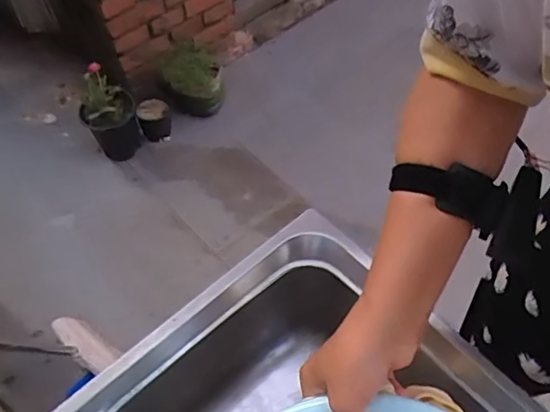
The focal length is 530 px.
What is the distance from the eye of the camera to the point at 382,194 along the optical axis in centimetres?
166.3

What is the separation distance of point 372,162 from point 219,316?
131.9 cm

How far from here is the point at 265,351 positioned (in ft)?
2.350

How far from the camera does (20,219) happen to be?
1464mm

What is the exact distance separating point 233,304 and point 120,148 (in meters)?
1.173

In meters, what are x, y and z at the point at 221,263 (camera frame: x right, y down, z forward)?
(-0.146, 0.159, 1.447)

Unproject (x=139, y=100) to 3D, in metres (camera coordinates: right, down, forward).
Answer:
(-0.421, -0.327, 1.638)

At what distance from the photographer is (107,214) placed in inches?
60.26

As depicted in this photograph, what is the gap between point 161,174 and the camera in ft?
5.379

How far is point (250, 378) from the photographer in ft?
2.320

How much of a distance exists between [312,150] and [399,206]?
1.448m

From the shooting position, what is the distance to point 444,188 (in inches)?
14.95

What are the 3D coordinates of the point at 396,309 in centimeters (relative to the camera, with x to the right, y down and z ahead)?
(8.9, 7.6, 38.8)

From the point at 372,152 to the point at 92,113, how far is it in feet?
3.050

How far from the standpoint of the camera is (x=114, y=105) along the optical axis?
1557 millimetres

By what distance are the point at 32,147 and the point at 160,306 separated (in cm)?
71.9

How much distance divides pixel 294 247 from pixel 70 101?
152.8 cm

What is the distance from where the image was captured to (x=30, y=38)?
183.5 cm

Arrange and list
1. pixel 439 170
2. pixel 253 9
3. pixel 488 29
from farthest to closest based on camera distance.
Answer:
pixel 253 9
pixel 439 170
pixel 488 29

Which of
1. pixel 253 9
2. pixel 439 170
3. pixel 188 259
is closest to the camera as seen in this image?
pixel 439 170

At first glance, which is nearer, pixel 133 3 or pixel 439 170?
pixel 439 170

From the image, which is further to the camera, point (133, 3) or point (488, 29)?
point (133, 3)

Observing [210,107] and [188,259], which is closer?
[188,259]
